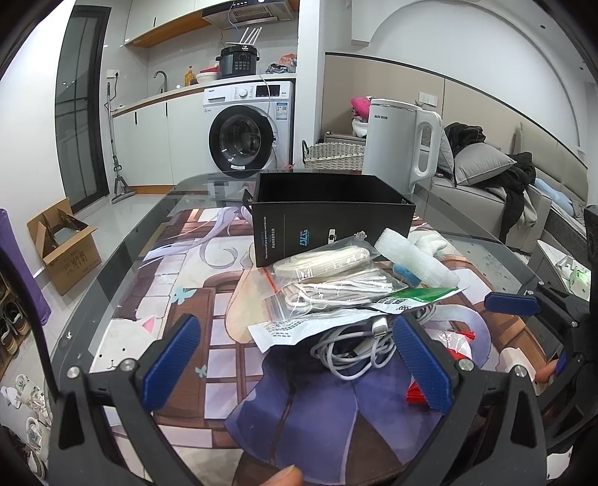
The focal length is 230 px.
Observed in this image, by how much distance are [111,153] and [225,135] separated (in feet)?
4.360

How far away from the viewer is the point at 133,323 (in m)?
0.164

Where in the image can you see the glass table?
(123, 261)

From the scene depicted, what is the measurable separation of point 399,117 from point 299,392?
1.733 ft

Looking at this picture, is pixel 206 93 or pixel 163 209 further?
pixel 206 93

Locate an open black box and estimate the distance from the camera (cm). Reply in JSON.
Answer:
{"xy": [332, 213], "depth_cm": 22.3}

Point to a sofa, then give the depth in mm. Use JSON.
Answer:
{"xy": [474, 203], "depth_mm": 1067}

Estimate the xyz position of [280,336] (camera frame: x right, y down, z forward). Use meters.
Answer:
(-0.010, 0.053, 0.131)

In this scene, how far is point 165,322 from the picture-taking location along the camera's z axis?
17.2 centimetres

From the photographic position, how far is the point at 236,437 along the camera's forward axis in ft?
0.329

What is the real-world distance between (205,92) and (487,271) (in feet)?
5.529

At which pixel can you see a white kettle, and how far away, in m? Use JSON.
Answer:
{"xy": [400, 138], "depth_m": 0.440}

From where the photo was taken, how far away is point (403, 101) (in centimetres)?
146.0

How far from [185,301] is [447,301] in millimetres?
268

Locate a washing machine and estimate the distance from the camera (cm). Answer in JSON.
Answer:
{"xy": [246, 131], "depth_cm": 139.5}

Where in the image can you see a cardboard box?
[63, 243]

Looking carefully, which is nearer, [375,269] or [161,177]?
[375,269]

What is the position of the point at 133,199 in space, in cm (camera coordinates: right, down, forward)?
(-154.9, -46.1, 172.1)

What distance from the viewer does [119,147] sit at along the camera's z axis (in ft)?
5.076

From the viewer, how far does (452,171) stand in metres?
1.127

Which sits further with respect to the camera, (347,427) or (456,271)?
(456,271)

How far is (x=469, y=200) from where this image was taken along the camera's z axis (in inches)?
42.06

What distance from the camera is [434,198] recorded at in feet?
1.702
